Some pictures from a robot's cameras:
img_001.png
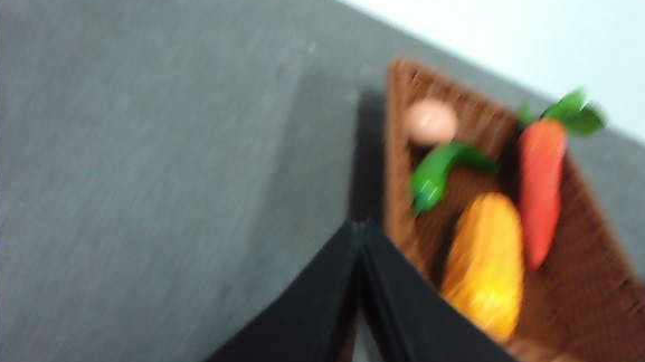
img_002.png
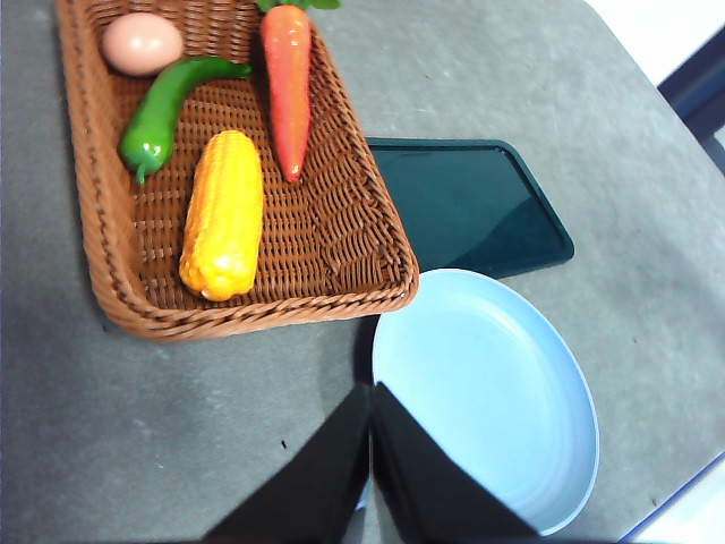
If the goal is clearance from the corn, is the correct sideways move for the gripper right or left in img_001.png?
left
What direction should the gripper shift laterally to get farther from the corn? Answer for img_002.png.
right
